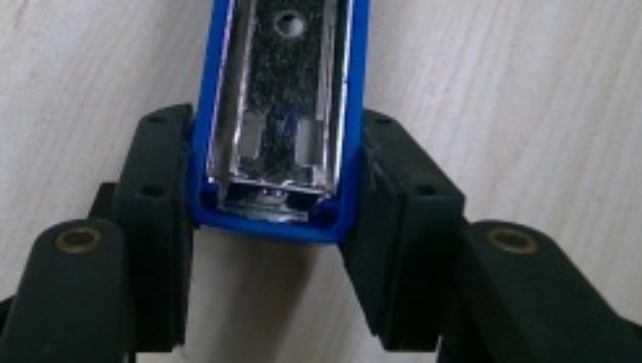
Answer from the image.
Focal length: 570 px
From the camera's viewpoint, the closer of pixel column 601, row 45 and pixel column 277, row 325 is pixel column 277, row 325.
The real-world distance between pixel column 528, row 202 and pixel column 463, row 118 is approximately 0.9 inches.
Pixel column 463, row 118 has a depth from the camera of 5.2 inches.
From the viewpoint of this photo, pixel column 465, row 100 is 5.2 inches away.
The straight-line distance between pixel column 601, row 45 and pixel column 324, row 134 is 3.5 inches.
